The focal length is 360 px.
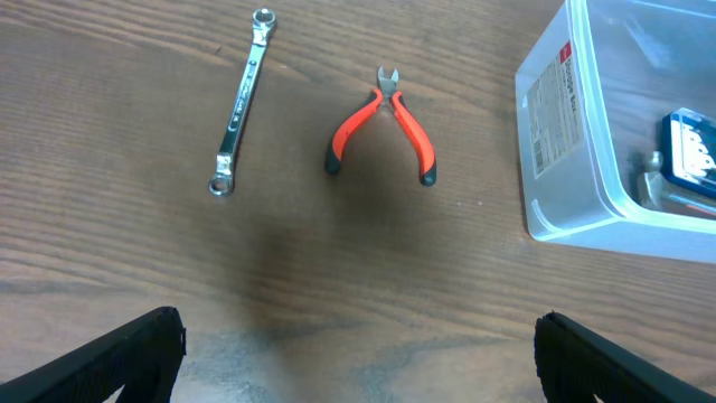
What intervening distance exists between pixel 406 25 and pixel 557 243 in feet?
0.761

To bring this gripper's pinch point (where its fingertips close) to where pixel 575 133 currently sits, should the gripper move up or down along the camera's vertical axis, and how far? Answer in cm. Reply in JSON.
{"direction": "up", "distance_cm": 7.2}

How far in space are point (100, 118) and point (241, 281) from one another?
0.523 ft

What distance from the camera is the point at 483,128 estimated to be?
30.9cm

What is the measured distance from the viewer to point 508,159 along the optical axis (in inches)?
11.91

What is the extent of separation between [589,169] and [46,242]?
325 millimetres

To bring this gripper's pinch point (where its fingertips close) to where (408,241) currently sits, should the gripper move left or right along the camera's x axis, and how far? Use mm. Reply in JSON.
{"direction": "right", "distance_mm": 36}

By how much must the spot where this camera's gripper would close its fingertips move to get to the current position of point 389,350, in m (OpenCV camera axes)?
(0.020, 0.063, 0.141)

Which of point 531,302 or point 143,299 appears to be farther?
point 531,302

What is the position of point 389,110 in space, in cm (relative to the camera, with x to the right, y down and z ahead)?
(2.5, -7.6, 30.0)

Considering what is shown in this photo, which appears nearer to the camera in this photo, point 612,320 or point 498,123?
point 612,320

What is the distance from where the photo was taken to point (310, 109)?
0.289 meters

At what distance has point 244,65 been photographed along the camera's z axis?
11.57 inches

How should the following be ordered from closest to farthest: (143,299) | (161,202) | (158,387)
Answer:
(158,387)
(143,299)
(161,202)

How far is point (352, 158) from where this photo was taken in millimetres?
280

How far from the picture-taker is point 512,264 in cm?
27.1

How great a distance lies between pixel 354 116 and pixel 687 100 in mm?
338

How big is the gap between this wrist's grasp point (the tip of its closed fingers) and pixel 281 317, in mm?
152

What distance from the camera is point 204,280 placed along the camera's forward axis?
23.4 centimetres

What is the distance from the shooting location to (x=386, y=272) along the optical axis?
0.254 metres

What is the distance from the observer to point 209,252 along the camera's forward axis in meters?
0.240

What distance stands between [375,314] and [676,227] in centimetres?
17.6

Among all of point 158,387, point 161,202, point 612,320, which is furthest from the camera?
point 612,320

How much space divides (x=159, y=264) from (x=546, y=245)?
279 millimetres

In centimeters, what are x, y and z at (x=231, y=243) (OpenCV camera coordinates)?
(-8.7, 2.8, 24.4)

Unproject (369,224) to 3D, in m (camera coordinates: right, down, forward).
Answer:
(0.007, 0.016, 0.264)

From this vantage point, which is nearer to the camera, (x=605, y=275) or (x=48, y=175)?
(x=48, y=175)
